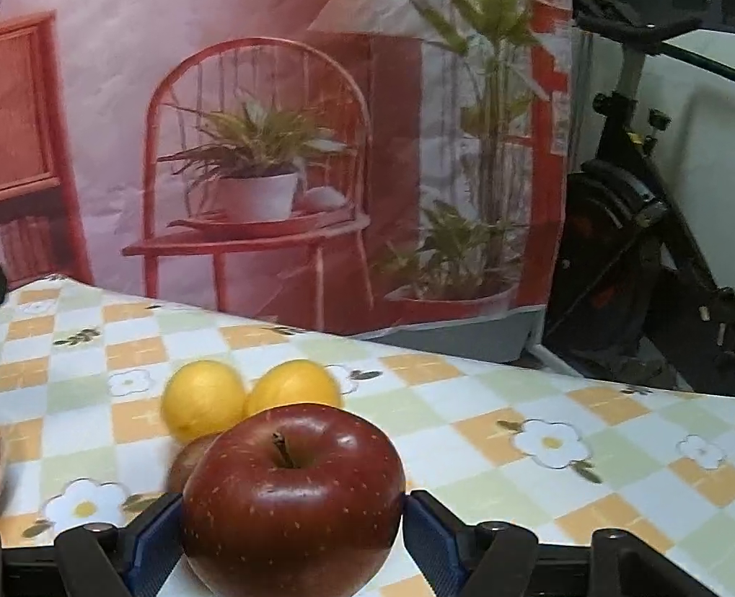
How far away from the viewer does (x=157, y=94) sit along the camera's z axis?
801 mm

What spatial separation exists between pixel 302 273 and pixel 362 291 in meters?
0.140

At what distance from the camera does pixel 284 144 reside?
927mm

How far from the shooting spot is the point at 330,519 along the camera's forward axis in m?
0.108

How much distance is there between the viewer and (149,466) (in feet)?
1.009

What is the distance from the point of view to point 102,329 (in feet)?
1.615

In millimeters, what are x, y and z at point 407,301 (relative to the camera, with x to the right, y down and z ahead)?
(87, 5, 1155)

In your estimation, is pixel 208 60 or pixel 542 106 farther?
pixel 542 106

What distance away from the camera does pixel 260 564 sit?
10.4cm

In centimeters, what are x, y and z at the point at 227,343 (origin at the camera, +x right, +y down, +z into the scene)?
(-12.6, 4.0, 47.1)

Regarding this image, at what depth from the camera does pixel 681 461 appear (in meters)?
0.322

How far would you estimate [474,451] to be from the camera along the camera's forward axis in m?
0.336

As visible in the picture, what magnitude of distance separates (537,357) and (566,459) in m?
1.109

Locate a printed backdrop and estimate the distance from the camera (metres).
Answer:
[261, 109], 0.886 metres

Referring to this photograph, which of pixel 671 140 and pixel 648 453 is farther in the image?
pixel 671 140

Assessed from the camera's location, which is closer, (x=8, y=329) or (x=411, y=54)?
(x=8, y=329)

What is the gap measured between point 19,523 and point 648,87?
5.460 ft

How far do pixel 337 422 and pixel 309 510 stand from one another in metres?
0.030

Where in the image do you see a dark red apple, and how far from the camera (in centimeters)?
(293, 506), 10.7 centimeters
